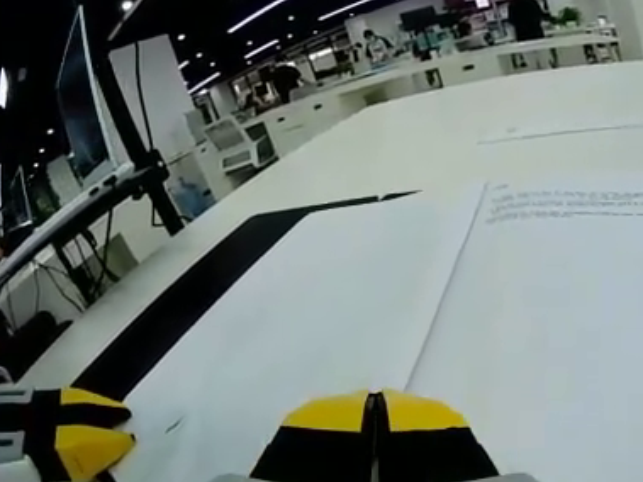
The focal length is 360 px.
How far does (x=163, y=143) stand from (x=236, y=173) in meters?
1.673

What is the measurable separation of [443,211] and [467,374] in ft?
0.477

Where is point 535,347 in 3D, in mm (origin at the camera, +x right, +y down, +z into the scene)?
(79, 40, 113)

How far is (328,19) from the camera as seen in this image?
538.6cm

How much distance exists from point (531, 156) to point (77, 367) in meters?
0.485

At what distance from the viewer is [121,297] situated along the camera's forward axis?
40.0 cm

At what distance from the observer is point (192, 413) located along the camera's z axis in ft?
0.541

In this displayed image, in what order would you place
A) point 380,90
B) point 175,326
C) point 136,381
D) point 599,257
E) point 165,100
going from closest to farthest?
point 599,257
point 136,381
point 175,326
point 380,90
point 165,100

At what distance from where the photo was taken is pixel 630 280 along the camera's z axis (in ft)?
0.363

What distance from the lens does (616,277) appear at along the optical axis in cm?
11.7

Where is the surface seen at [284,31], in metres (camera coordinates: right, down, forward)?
(-0.750, -3.623, 5.464)

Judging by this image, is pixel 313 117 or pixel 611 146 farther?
pixel 313 117

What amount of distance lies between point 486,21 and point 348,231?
4922 mm

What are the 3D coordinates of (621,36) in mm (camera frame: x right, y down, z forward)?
(2169, -1563, 1625)

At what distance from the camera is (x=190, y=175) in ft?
13.453

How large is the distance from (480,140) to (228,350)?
0.354m

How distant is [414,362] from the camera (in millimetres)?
136

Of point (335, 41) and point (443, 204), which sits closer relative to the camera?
point (443, 204)

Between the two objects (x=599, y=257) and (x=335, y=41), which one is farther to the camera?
(x=335, y=41)

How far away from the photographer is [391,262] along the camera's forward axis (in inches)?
8.42

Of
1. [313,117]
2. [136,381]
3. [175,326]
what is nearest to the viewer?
[136,381]

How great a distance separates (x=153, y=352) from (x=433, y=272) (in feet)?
0.696

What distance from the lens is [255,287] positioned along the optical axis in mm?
267
